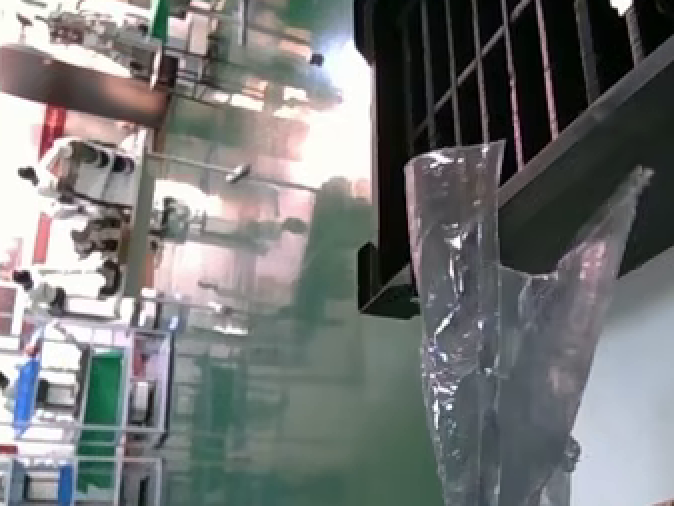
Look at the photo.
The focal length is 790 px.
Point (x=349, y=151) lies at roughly 3.53 meters from the camera.
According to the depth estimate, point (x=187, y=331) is 6.13 meters from the camera.
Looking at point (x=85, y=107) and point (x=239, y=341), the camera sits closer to point (x=239, y=341).
